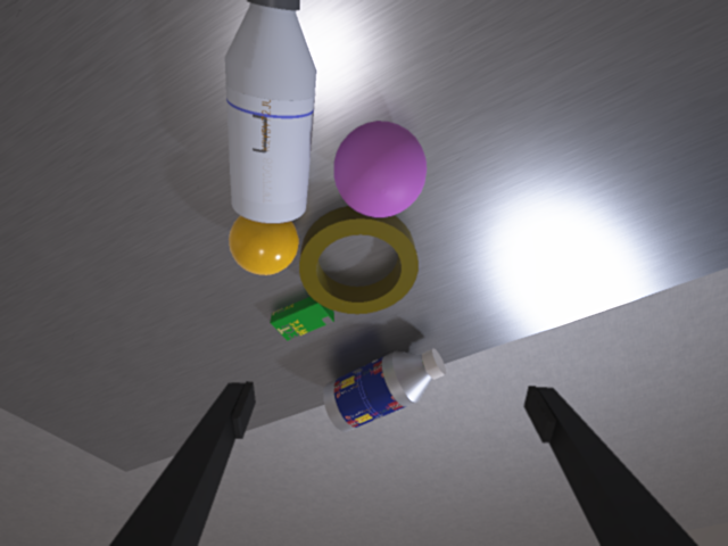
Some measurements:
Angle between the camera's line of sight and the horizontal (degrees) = 52
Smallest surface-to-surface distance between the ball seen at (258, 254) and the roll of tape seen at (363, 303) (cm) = 0.5
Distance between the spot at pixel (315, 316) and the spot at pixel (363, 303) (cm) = 5.4
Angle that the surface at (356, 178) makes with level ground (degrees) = 35
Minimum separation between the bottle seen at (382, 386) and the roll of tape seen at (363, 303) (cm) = 7.2
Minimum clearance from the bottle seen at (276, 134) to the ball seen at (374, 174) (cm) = 1.7
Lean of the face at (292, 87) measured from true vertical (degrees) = 56
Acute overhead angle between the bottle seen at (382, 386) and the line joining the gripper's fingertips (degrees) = 35
